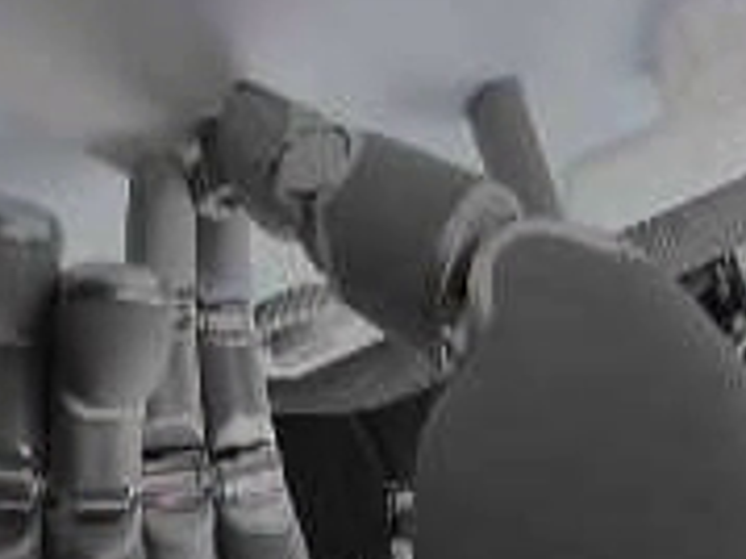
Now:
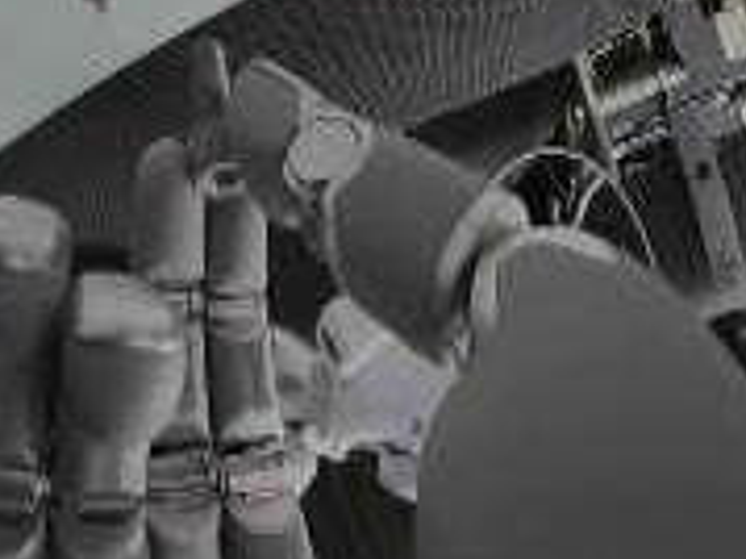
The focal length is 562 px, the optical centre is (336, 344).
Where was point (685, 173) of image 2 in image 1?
out of view
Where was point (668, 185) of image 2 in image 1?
out of view
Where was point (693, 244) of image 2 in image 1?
out of view
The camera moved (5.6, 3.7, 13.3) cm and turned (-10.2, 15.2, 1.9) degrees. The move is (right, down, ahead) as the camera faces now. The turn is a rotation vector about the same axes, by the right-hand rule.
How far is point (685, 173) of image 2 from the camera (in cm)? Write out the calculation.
Match in image 1: out of view, so can't triangulate
Depth: about 104.7 cm
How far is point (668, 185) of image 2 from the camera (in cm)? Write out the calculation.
Match in image 1: out of view, so can't triangulate
Depth: about 110.8 cm
